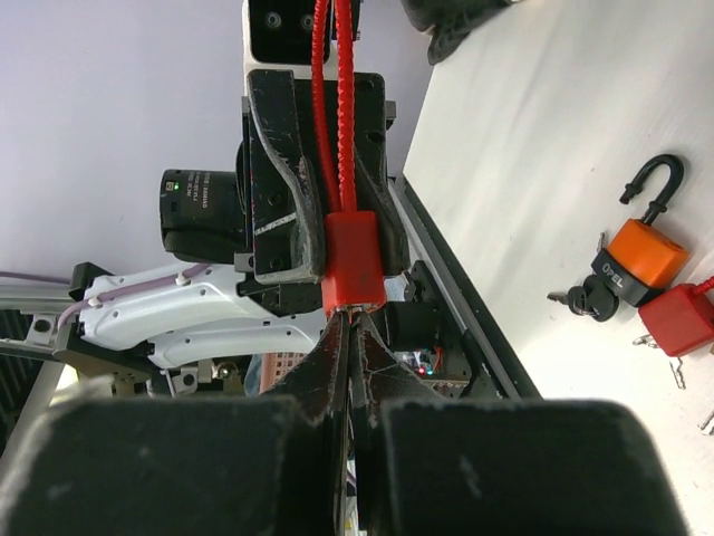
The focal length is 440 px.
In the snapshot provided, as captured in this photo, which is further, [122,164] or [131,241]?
[131,241]

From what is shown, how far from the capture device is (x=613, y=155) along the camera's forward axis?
314 mm

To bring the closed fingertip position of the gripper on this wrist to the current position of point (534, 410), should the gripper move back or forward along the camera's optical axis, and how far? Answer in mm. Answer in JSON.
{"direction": "back", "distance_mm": 115}

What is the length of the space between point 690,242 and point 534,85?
21.2 cm

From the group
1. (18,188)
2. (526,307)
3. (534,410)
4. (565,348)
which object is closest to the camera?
(534,410)

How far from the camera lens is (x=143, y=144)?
64.1 cm

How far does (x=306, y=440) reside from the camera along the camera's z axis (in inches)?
1.65

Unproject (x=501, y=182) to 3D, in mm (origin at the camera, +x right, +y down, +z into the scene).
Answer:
(148, -89, 444)

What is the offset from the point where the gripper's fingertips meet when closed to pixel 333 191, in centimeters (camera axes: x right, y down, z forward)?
(-0.7, -4.5, 1.1)

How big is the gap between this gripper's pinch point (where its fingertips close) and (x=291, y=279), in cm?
3.2

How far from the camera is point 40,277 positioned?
0.75 meters

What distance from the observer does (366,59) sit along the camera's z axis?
0.63 metres

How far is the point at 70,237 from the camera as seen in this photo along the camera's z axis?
713 mm

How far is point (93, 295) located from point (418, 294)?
383 mm

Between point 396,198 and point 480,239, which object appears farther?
point 396,198

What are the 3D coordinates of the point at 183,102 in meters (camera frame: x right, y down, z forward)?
(-0.246, -0.237, 0.614)

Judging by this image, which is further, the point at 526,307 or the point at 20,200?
the point at 20,200

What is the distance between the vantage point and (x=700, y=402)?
249 millimetres

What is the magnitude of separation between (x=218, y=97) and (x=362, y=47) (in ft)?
0.71

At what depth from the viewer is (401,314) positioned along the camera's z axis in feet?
1.70

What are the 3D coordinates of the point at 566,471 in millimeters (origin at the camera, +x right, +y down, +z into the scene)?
(15, 15, 31)

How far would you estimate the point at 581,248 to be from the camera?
0.34 meters

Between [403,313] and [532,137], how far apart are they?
0.776ft

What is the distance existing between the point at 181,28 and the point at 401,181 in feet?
1.22

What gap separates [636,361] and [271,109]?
0.28 meters

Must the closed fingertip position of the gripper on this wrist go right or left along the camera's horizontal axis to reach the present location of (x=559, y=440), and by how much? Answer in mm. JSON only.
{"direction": "right", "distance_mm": 17}

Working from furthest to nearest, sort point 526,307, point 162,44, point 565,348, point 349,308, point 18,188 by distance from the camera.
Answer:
point 18,188
point 162,44
point 526,307
point 565,348
point 349,308
